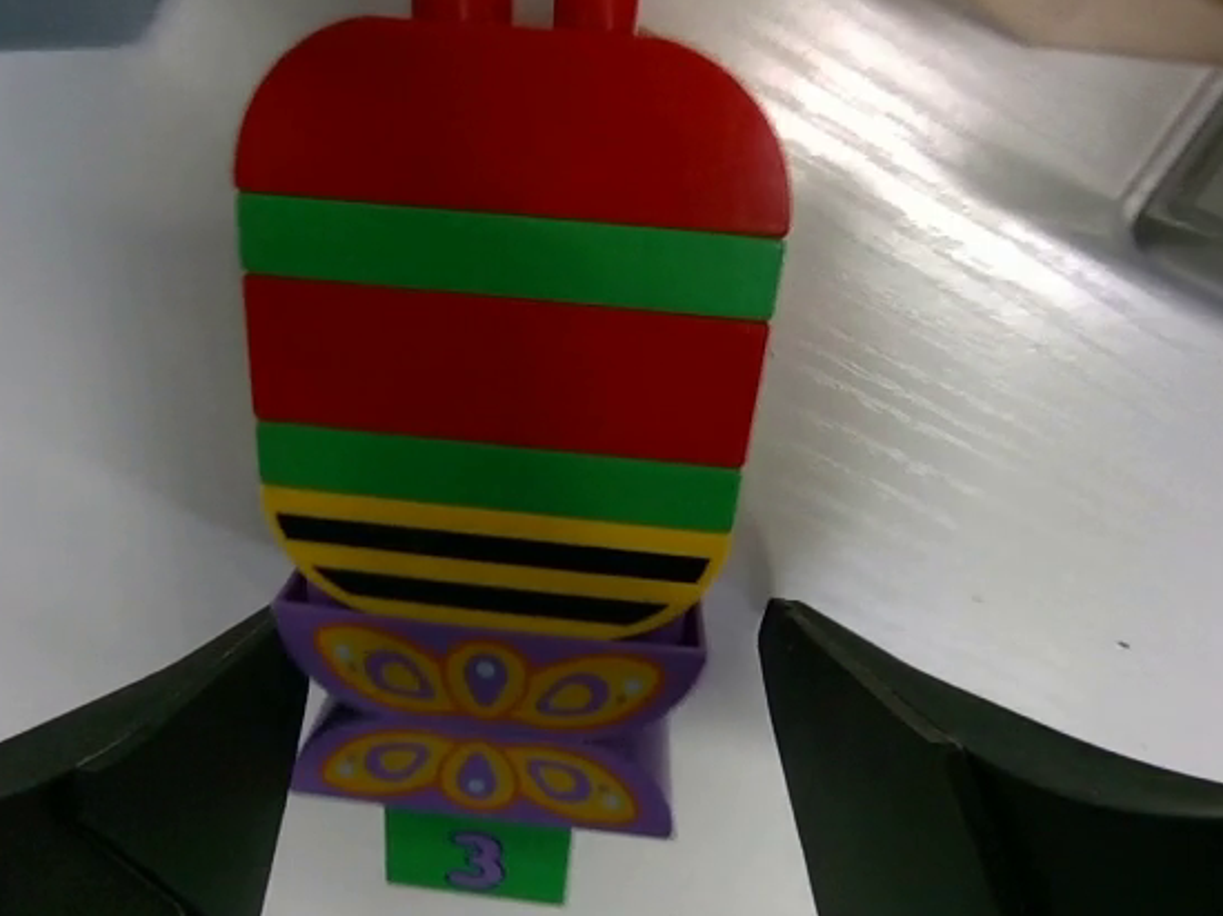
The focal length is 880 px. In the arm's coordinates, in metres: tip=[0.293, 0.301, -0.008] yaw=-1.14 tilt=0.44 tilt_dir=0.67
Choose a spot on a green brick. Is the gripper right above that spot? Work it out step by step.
Green brick: at (499, 859)
Where the gripper would land: (535, 613)
Offset right in the picture ≈ -0.004 m
Offset up in the picture ≈ -0.035 m
Picture right, in the arm's axes = (cos(yaw), sin(yaw)) = (cos(-1.14), sin(-1.14)) = (0.418, -0.909)
Picture up, in the arm's axes = (-sin(yaw), cos(yaw)) = (0.909, 0.418)
Move = offset right × picture right + offset up × picture up = -0.004 × (0.418, -0.909) + (-0.035) × (0.909, 0.418) = (-0.033, -0.011) m
New position = tip + move = (0.293, 0.301) + (-0.033, -0.011) = (0.260, 0.290) m
Distance to move = √((-0.033)² + (-0.011)²) = 0.035 m
Lined up (within 0.02 m)? 0.035 ≥ 0.02, so no
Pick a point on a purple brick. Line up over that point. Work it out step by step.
Purple brick: at (443, 674)
Where the gripper would land: (535, 613)
Offset right in the picture ≈ -0.010 m
Offset up in the picture ≈ 0.005 m, ignoring height (the point only appears below the landing spot because of the viewpoint)
Picture right, in the arm's axes = (cos(yaw), sin(yaw)) = (cos(-1.14), sin(-1.14)) = (0.418, -0.909)
Picture up, in the arm's axes = (-sin(yaw), cos(yaw)) = (0.909, 0.418)
Move = offset right × picture right + offset up × picture up = -0.010 × (0.418, -0.909) + 0.005 × (0.909, 0.418) = (0.000, 0.011) m
New position = tip + move = (0.293, 0.301) + (0.000, 0.011) = (0.293, 0.312) m
Distance to move = √(0.000² + 0.011²) = 0.011 m
Lined up already (within 0.02 m)? 0.011 < 0.02, so yes
